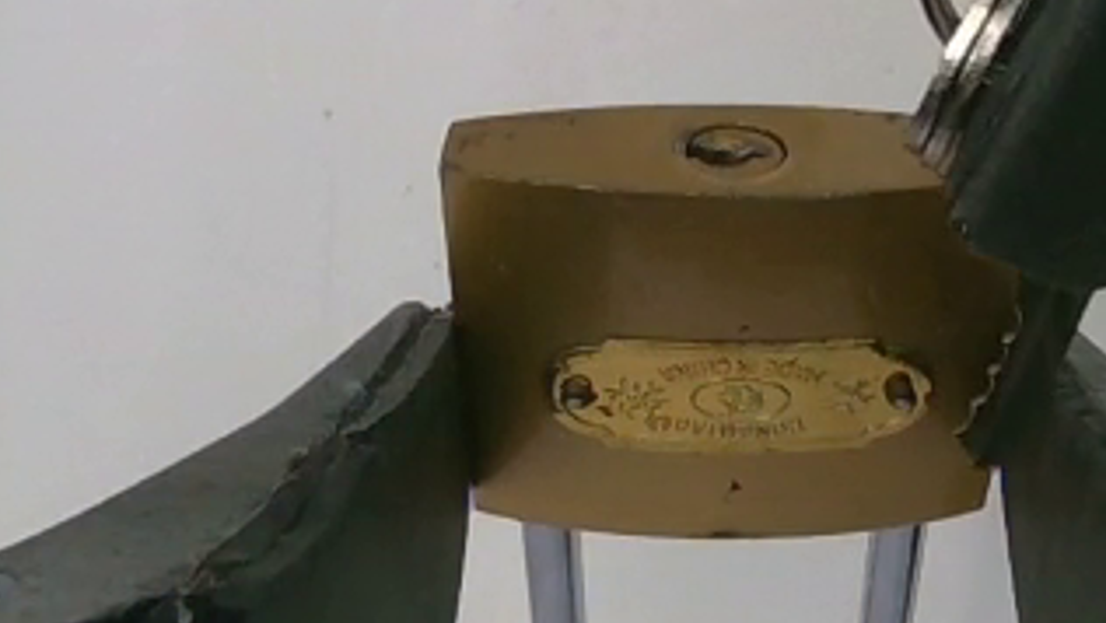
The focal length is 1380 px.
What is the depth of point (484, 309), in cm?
13.3
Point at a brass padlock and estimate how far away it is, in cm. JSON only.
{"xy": [729, 316], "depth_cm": 13.0}
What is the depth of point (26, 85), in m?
0.55
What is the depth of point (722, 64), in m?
0.40
